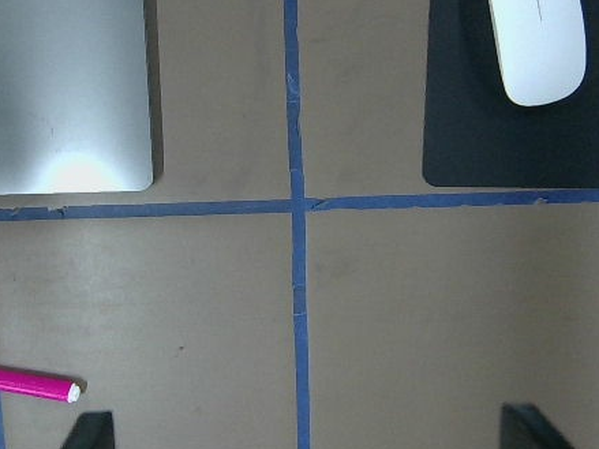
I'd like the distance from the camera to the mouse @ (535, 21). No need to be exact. 43 cm.
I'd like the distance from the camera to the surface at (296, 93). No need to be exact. 46 cm.
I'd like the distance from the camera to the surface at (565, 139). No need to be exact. 47 cm.
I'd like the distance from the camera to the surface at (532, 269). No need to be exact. 49 cm.
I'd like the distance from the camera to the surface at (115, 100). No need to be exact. 45 cm.
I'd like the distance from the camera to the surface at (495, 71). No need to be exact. 46 cm.
